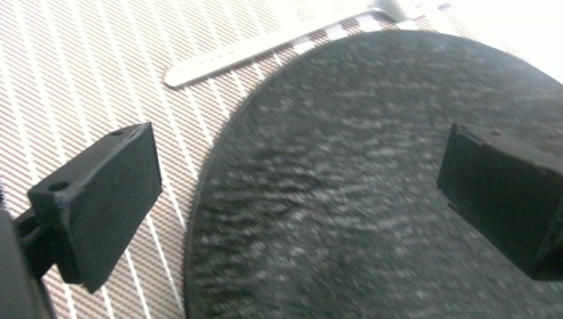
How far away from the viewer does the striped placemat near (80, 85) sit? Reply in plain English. Along the camera's viewing axis, the striped placemat near (80, 85) is 13.7 centimeters out.
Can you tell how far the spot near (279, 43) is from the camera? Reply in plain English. The picture puts the spot near (279, 43) at a depth of 15.9 centimeters.
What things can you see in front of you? I can see a round, dark, flat object, a metal utensil, a light striped mat beneath them, and my two black gripper fingers.
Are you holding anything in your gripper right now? No, my gripper is open with nothing between its fingers.
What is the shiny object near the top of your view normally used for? Eating or serving food
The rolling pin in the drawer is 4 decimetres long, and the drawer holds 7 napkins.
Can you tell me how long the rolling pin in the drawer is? The rolling pin in the drawer is 4 decimetres long.
